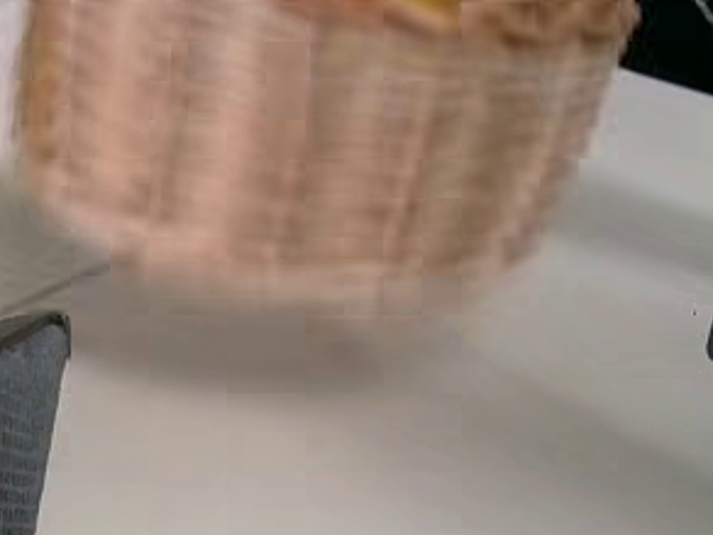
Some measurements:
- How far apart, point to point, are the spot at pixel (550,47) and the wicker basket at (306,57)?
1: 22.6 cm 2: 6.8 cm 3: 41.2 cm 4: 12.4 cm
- 2
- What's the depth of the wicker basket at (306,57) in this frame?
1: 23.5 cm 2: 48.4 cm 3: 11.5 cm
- 1
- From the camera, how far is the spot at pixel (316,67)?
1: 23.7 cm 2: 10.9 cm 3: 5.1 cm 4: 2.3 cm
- 1
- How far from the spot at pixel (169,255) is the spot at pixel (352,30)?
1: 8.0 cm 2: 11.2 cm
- 1
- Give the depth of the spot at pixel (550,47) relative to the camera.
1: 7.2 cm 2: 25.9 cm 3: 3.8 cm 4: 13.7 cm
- 2
